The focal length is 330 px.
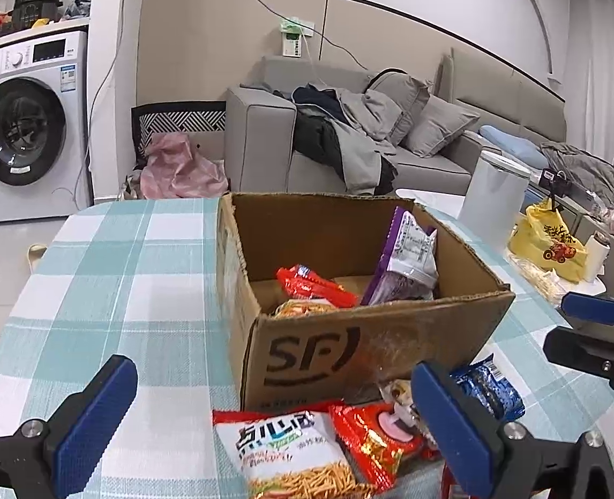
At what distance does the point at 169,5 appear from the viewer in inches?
63.71

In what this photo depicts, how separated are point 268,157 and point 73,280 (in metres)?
1.298

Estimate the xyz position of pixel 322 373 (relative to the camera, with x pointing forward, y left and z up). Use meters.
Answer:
(0.237, -0.013, -0.093)

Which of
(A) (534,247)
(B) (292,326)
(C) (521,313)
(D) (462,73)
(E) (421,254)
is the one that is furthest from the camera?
(D) (462,73)

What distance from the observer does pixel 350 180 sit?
61.82 inches

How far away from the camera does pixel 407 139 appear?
79.72 inches

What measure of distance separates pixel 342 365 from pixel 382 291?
109mm

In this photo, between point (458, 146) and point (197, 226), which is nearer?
point (197, 226)

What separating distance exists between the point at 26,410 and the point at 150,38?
7.592 ft

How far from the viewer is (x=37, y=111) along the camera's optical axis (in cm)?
117.0

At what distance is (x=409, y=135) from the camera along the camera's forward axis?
6.602 ft

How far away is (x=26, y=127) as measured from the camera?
1188 millimetres

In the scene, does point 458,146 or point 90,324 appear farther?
point 458,146

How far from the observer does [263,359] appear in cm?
21.0

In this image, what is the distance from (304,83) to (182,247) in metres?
1.924

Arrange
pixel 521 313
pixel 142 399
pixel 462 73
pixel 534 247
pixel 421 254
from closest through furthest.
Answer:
pixel 142 399 → pixel 421 254 → pixel 521 313 → pixel 534 247 → pixel 462 73

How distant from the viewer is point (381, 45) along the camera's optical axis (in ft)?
7.144

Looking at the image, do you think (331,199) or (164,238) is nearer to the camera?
(331,199)

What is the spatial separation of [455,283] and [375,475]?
0.220 meters

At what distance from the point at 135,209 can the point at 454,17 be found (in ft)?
10.072

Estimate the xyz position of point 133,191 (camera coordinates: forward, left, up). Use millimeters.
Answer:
(1703, 993, 350)

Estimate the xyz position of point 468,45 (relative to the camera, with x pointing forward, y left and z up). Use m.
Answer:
(2.325, -1.511, 1.856)

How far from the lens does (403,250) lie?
0.325 meters
